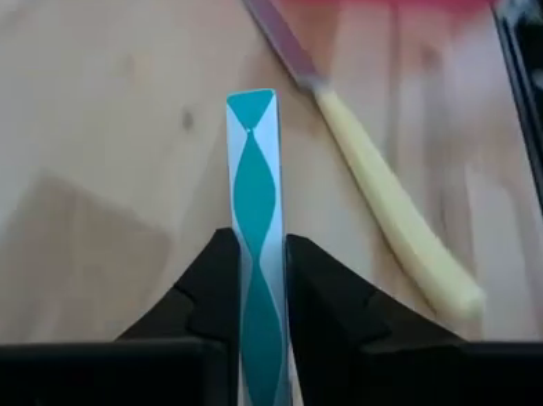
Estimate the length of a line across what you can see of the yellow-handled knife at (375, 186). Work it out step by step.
True size ~ 17.5 cm
Endpoints: (243, 2), (469, 316)
Size in pixels = sqrt((469 - 243)**2 + (316 - 2)**2) = 387 px
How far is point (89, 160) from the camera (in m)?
0.14
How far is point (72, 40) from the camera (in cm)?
16.9
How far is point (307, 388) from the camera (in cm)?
8.4
